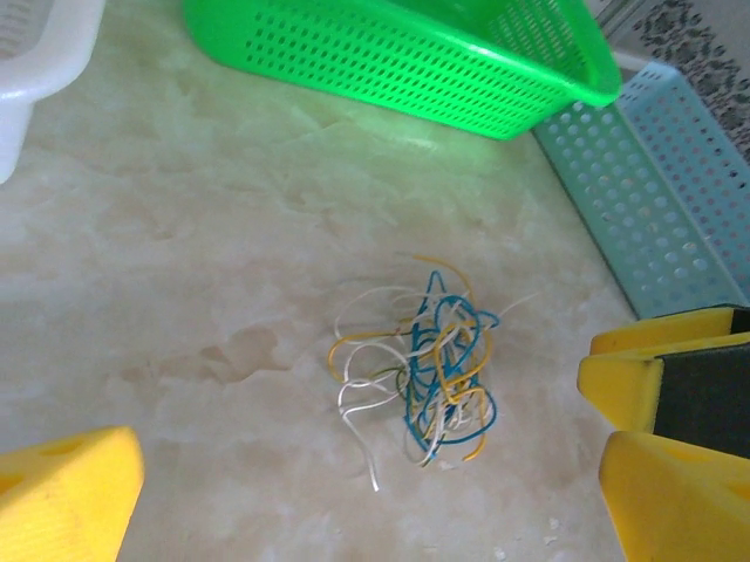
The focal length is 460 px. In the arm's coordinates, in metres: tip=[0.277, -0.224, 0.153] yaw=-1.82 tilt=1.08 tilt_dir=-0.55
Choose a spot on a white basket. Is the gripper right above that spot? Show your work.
White basket: at (48, 35)
Where the gripper would land: (214, 508)
Offset right in the image ~ -0.097 m
Offset up in the image ~ 0.122 m
Image right, in the arm's axes = (cos(yaw), sin(yaw)) = (cos(-1.82), sin(-1.82)) = (-0.247, -0.969)
Image up, in the arm's axes = (-sin(yaw), cos(yaw)) = (0.969, -0.247)
Move = offset right * image right + offset up * image up = -0.097 * (-0.247, -0.969) + 0.122 * (0.969, -0.247) = (0.142, 0.064) m
Goal = tip + move = (0.277, -0.224) + (0.142, 0.064) = (0.419, -0.160) m
Distance to move = sqrt(0.142**2 + 0.064**2) = 0.156 m
Lined up (within 0.02 m)? 0.156 >= 0.02, so no
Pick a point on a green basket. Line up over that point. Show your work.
Green basket: at (485, 67)
Where the gripper would land: (214, 508)
Offset right in the image ~ 0.120 m
Offset up in the image ~ 0.283 m
Image right, in the arm's axes = (cos(yaw), sin(yaw)) = (cos(-1.82), sin(-1.82)) = (-0.247, -0.969)
Image up, in the arm's axes = (-sin(yaw), cos(yaw)) = (0.969, -0.247)
Move = offset right * image right + offset up * image up = 0.120 * (-0.247, -0.969) + 0.283 * (0.969, -0.247) = (0.245, -0.186) m
Goal = tip + move = (0.277, -0.224) + (0.245, -0.186) = (0.522, -0.410) m
Distance to move = sqrt(0.245**2 + (-0.186)**2) = 0.308 m
Lined up before the move (within 0.02 m)? 0.308 >= 0.02, so no
